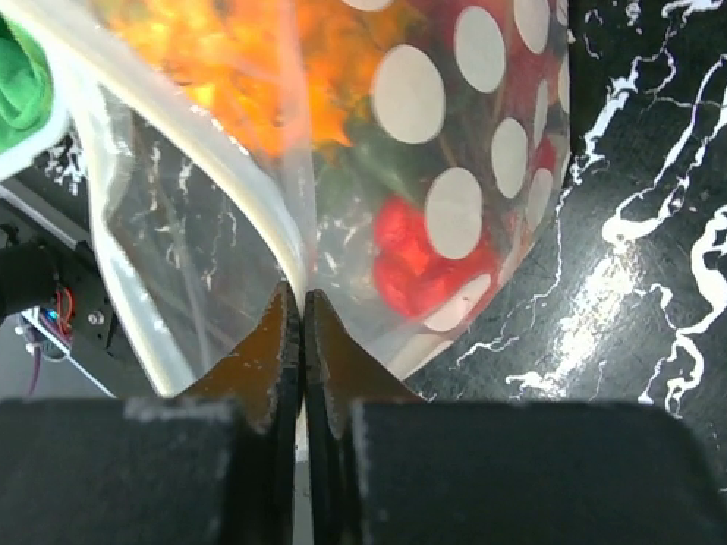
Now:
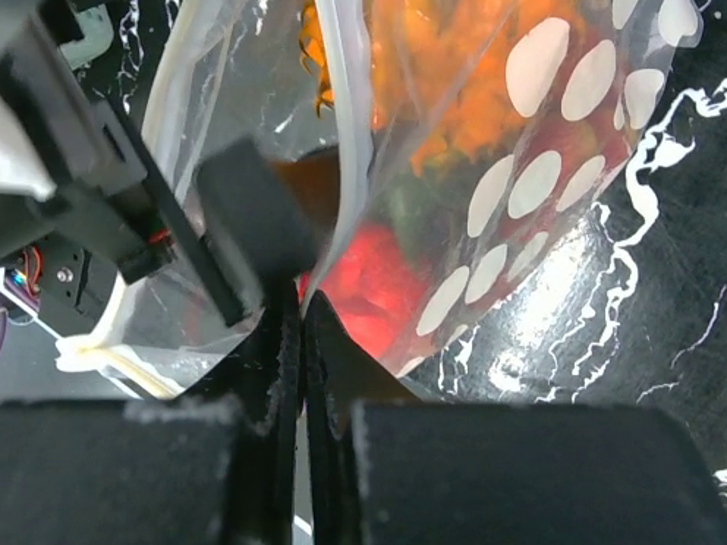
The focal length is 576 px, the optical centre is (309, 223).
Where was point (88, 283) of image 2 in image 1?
[118, 327]
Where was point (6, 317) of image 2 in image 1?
[40, 352]
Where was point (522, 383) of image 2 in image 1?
hidden
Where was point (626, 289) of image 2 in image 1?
[689, 380]
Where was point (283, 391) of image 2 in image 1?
on the gripper
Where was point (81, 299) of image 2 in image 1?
[112, 342]
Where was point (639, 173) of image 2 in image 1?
[707, 256]
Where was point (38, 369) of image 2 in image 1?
hidden
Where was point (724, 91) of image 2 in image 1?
out of view
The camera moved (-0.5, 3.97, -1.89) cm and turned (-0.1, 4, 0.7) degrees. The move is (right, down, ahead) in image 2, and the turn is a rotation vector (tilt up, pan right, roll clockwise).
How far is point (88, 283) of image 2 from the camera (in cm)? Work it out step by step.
Match in image 1: (118, 327)
Lens distortion: small
With the camera's turn undone = (118, 327) rotated by (0.1, -4, -0.7) degrees = (74, 331)
Disparity in y = 331 - 283 = 48 px
Pixels from centre = 331 - 223 = 108 px
Depth = (focal length × move down - pixels from centre × move ahead) / disparity = (576 × 3.97 - 108 × (-1.89)) / 48 = (2286.72 - (-204.12)) / 48 = 2490.84 / 48 = 51.9 cm
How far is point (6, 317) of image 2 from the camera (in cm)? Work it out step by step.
Match in image 1: (40, 352)
Lens distortion: small
With the camera's turn undone = (40, 352) rotated by (0.1, -4, -0.7) degrees = (-9, 359)
Disparity in y = 359 - 317 = 42 px
Pixels from centre = 359 - 223 = 136 px
Depth = (focal length × move down - pixels from centre × move ahead) / disparity = (576 × 3.97 - 136 × (-1.89)) / 42 = (2286.72 - (-257.04)) / 42 = 2543.76 / 42 = 60.6 cm
